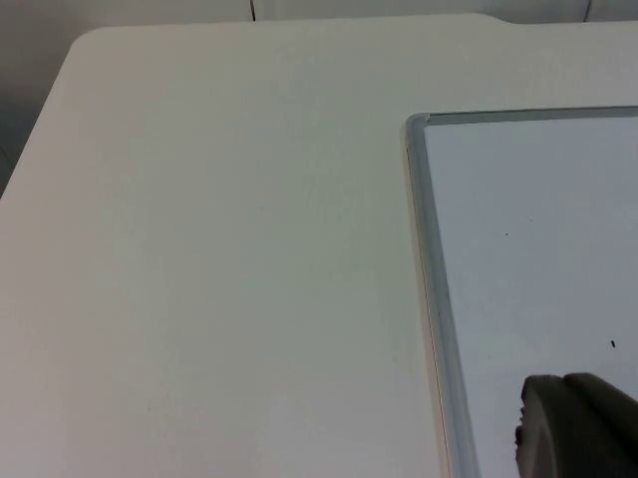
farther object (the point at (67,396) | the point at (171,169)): the point at (171,169)
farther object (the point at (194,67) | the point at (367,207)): the point at (194,67)
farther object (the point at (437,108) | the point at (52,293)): the point at (437,108)
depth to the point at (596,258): 47.4 centimeters
